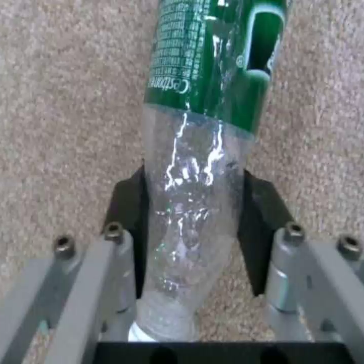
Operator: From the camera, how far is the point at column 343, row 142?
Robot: ~142 millimetres
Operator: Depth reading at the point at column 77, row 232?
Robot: ~136 millimetres
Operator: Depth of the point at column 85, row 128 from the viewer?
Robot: ~135 millimetres
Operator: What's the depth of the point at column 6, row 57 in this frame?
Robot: ~132 millimetres
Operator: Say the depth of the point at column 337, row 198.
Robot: ~143 millimetres
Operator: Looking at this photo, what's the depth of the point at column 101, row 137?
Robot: ~136 millimetres
